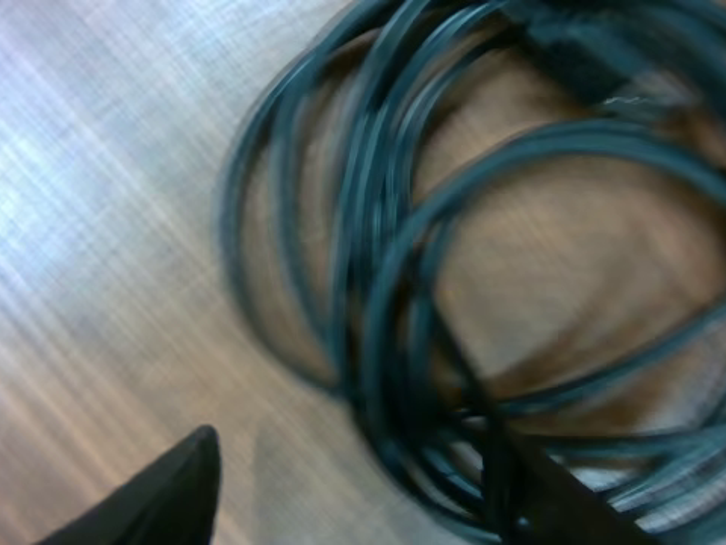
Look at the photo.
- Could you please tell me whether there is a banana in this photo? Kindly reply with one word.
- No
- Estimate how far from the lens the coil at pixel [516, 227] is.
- 10.9 centimetres
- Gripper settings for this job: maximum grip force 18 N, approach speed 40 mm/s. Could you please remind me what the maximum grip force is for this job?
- The maximum grip force for this job is 18 N.
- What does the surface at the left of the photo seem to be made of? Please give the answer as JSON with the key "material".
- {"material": "wood"}
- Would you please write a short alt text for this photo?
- Dark coiled cable on a brown surface
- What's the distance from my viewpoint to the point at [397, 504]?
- 12.3 centimetres
